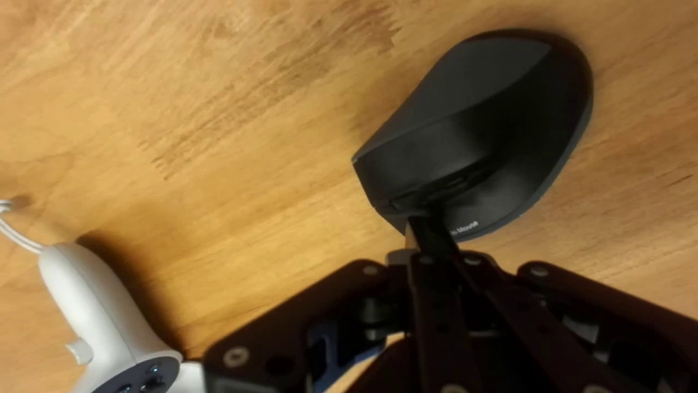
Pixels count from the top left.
Prompt: From this vantage point, how far off is the white controller near <101, 311>? Measure in centimeters. Write numbers in words.
Response: twenty-one centimetres

Prompt: What is the Euclidean distance between the white controller near <101, 311> and the black mouse near <480, 126>? Measure in centimeters. Write numbers in words.
Response: twenty-one centimetres

Prompt: What's the spatial distance between the table near <218, 136> and the spot at <26, 218>? Measure in centimeters. Write numbers in words.
Response: thirteen centimetres

Prompt: Given the table near <218, 136> and the spot at <26, 218>, return the one farther from the camera.
Response: the spot at <26, 218>

Prompt: Please give distance of the spot at <223, 166> from the spot at <256, 374>. Measure in centimeters. Write numbers in words.
Response: thirteen centimetres

Prompt: Distance of the spot at <55, 71> relative to the spot at <32, 134>? Measure in centimeters. Write numbers in words.
Response: four centimetres

Prompt: Which is closer to the camera if you compare the spot at <256, 374> and the spot at <673, 36>?
Response: the spot at <256, 374>

